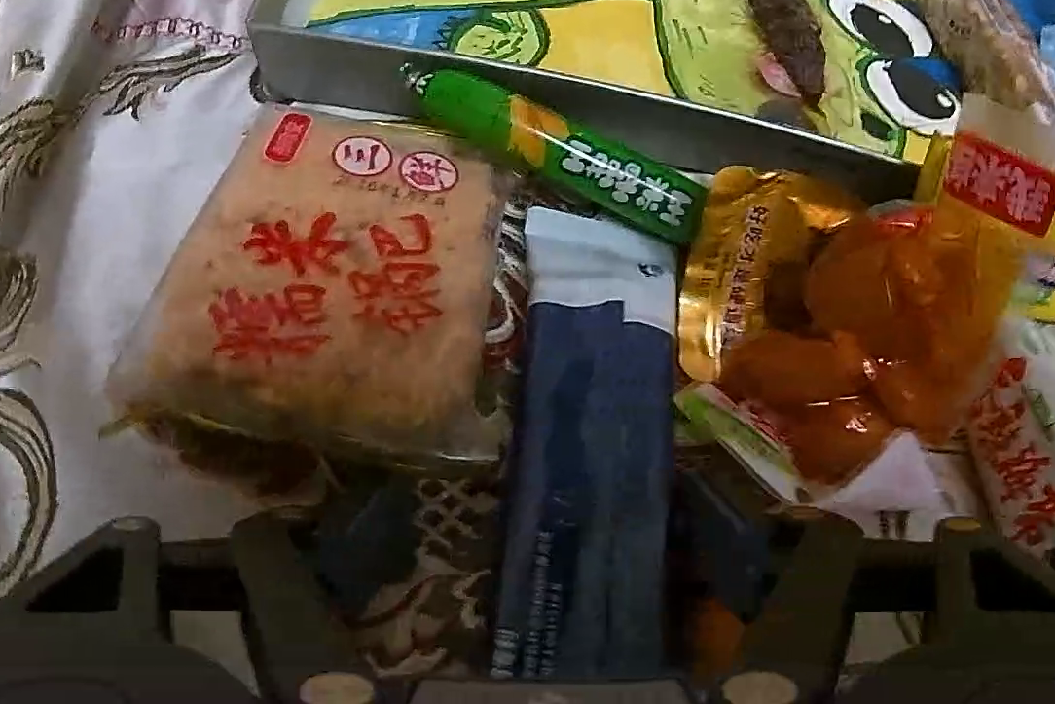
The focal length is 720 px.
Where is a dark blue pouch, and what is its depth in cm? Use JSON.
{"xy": [593, 409], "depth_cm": 16.4}
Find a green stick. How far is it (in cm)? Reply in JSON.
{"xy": [573, 156], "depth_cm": 19.5}
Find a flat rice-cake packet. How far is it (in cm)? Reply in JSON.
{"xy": [340, 294], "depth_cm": 15.6}
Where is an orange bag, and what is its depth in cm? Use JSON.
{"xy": [854, 333], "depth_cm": 16.9}
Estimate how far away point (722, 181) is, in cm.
18.3
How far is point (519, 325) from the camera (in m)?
0.18
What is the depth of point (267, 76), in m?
0.22
